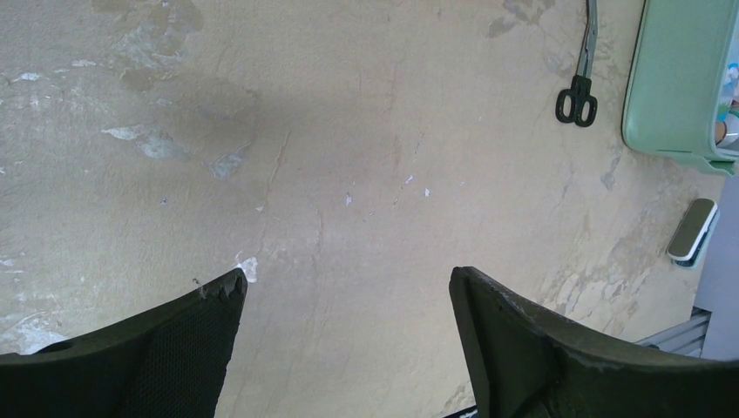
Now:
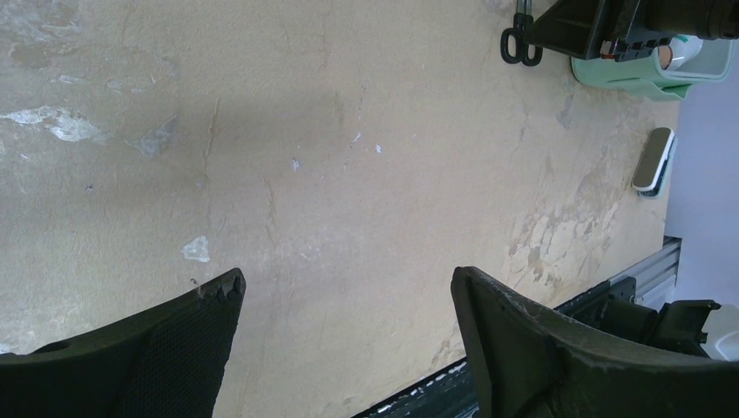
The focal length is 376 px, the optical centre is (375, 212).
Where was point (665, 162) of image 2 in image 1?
[704, 234]
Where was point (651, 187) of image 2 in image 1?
[687, 258]
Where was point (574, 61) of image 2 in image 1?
[626, 126]
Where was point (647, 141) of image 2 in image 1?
[687, 210]
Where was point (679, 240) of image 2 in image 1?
[708, 314]
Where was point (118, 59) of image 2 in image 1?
[209, 88]
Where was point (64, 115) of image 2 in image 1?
[155, 134]
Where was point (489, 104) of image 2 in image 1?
[537, 160]
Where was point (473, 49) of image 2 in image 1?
[530, 105]
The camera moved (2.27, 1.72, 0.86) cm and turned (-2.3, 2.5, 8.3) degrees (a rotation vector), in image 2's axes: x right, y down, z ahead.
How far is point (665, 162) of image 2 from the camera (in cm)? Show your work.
Match in image 1: (704, 234)
Lens distortion: small
Without the rotation = (704, 234) rotated by (2.3, -2.5, -8.3) degrees = (675, 174)
Shift in y = 174 − 162 = 12 px
Pixels from centre = 174 − 212 = -38 px
Depth = (focal length × move down − pixels from centre × move ahead) ÷ shift = (376 × 1.72 − (-38) × 0.86) ÷ 12 = (646.72 − (-32.68)) ÷ 12 = 679.4 ÷ 12 = 56.6 cm
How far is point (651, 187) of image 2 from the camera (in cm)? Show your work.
Match in image 1: (687, 258)
Lens distortion: small
Without the rotation = (687, 258) rotated by (2.3, -2.5, -8.3) degrees = (662, 199)
Shift in y = 199 − 187 = 12 px
Pixels from centre = 199 − 212 = -13 px
Depth = (focal length × move down − pixels from centre × move ahead) ÷ shift = (376 × 1.72 − (-13) × 0.86) ÷ 12 = (646.72 − (-11.18)) ÷ 12 = 657.9 ÷ 12 = 54.8 cm
